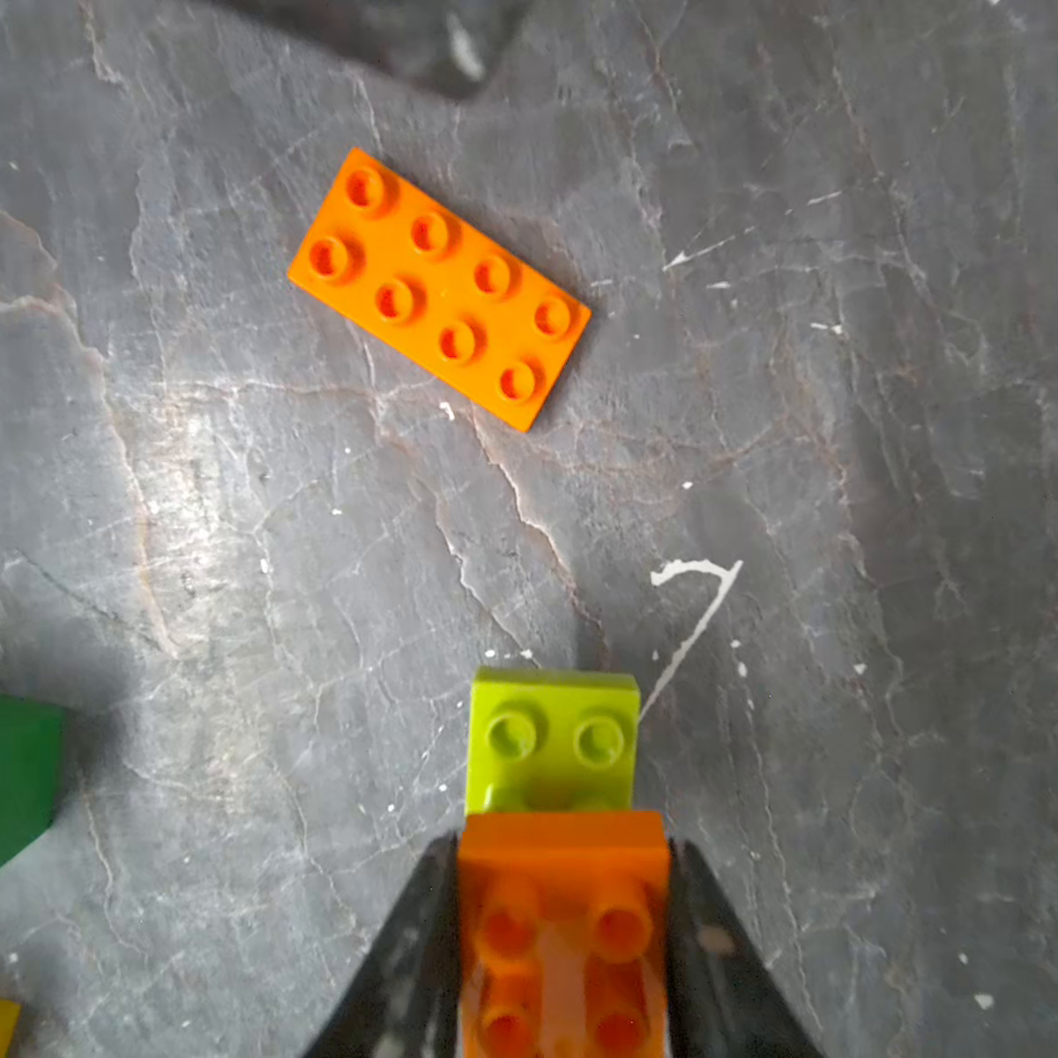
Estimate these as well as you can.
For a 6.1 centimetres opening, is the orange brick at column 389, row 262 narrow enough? Yes
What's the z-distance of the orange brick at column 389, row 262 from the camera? 13.5 centimetres
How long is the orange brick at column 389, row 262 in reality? 6.3 centimetres
